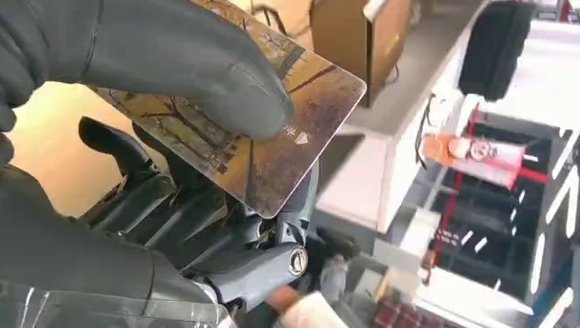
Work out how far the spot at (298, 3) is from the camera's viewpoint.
0.73 meters
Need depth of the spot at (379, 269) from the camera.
2.97 meters
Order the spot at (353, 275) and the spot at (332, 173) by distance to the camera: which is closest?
the spot at (332, 173)
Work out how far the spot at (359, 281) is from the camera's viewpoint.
2.90 meters
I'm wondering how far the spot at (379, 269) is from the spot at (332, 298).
0.78 meters
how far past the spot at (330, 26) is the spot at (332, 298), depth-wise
1.55 meters
